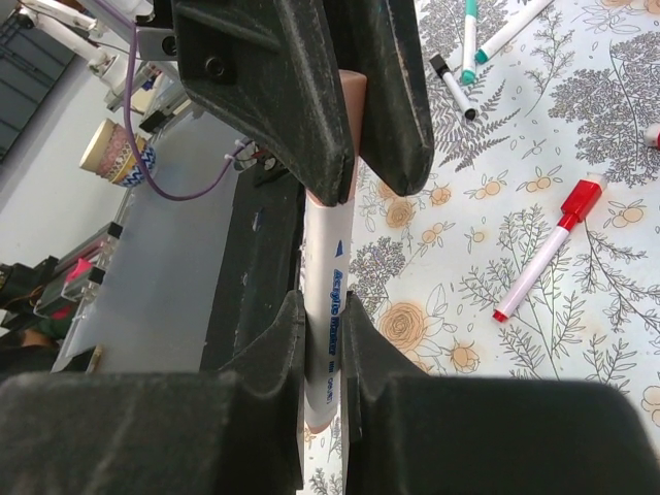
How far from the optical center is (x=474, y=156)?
33.7cm

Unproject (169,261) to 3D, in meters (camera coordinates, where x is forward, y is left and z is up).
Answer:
(0.620, 0.247, -0.014)

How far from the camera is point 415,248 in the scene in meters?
0.33

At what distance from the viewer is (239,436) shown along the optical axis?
47mm

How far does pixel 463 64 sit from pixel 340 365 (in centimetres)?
37.0

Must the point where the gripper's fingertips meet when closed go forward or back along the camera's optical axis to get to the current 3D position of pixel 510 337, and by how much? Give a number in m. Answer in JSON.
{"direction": "forward", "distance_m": 0.102}

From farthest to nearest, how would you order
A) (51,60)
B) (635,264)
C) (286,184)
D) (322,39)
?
(51,60) > (286,184) > (635,264) > (322,39)

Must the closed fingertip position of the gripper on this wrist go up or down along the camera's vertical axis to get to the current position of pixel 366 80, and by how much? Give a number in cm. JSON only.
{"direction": "up", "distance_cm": 5.9}

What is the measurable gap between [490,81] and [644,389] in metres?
0.28

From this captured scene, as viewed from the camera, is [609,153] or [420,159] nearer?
[420,159]

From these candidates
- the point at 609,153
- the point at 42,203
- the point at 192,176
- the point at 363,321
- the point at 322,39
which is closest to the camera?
the point at 322,39

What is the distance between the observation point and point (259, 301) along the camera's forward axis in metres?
0.43

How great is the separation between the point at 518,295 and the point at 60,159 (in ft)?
8.69

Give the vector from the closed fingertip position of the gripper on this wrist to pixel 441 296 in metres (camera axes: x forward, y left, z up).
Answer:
(0.146, -0.083, -0.013)

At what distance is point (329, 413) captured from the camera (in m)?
0.13

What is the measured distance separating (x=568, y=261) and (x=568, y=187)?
0.06 metres

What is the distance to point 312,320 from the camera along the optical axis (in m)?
0.12

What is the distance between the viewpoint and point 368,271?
35.2cm

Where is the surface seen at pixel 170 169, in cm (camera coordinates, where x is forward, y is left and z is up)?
(82.1, 32.5, 16.8)

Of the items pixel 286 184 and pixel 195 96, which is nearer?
pixel 195 96

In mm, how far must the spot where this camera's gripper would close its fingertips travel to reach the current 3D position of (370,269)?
205

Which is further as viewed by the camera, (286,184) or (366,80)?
(286,184)

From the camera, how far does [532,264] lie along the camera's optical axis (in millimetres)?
256

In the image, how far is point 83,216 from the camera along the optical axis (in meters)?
2.24

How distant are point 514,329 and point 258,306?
0.26 m

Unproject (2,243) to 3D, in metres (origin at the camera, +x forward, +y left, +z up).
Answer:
(2.005, 1.641, 0.041)

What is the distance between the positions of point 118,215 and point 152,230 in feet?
0.82
